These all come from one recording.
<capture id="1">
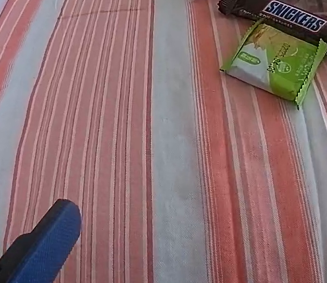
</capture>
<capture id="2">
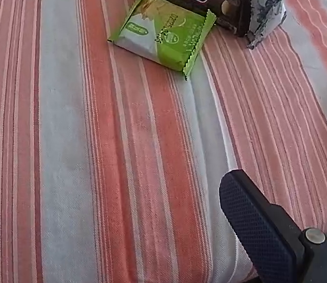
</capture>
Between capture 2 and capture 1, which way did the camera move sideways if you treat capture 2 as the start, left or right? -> left
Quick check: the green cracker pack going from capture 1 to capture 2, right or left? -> left
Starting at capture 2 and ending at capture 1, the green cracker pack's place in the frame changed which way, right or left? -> right
